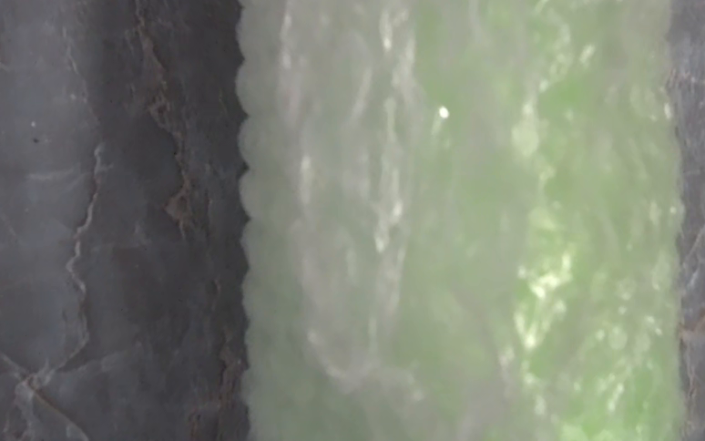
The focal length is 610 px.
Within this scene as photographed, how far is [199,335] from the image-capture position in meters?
0.171

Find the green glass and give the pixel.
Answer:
[571, 312]

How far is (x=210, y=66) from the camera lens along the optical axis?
0.166m

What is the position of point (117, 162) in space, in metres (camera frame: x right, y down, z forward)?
(-0.057, -0.014, 0.167)

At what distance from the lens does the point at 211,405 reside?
172mm

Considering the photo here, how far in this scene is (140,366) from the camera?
0.561 feet

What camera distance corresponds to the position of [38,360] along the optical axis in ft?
0.557

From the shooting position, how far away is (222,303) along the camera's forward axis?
17.1 cm

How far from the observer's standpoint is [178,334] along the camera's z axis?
0.171 meters

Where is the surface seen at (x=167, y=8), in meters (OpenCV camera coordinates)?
(-0.045, -0.051, 0.164)

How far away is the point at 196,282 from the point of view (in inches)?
6.69
